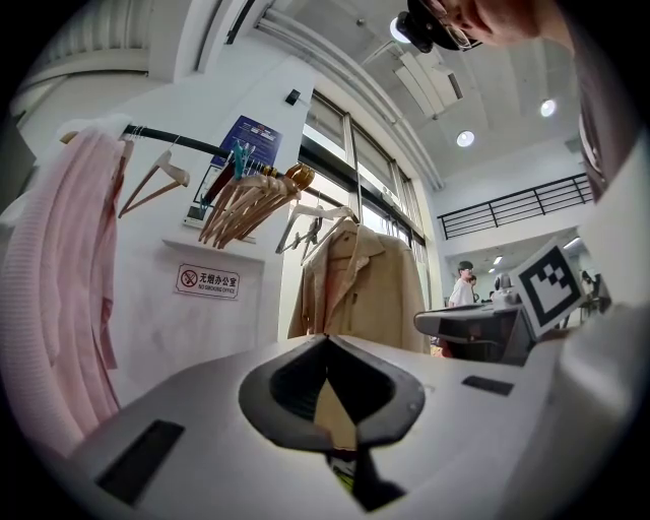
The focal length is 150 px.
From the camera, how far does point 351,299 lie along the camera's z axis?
0.449 metres

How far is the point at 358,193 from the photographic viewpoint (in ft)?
5.850

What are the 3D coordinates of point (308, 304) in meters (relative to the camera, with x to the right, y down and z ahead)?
(-0.068, 0.178, 0.589)

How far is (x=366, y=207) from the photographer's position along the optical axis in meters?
2.053

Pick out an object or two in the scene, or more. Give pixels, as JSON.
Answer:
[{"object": "rail", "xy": [183, 142]}]

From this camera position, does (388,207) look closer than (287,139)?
No

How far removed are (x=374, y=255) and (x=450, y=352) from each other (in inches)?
13.01

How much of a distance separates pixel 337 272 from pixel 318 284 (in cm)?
8.1

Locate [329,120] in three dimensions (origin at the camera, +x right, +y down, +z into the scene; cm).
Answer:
(8.2, -274.8, 241.3)

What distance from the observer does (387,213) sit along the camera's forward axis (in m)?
2.315

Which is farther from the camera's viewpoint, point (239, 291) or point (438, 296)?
point (438, 296)

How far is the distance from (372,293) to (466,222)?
517.2cm

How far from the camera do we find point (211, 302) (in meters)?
0.515

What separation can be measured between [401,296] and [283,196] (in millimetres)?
341

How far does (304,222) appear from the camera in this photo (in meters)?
1.208

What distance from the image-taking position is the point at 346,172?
1742 millimetres

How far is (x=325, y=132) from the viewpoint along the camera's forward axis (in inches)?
86.28

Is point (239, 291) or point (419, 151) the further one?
point (419, 151)
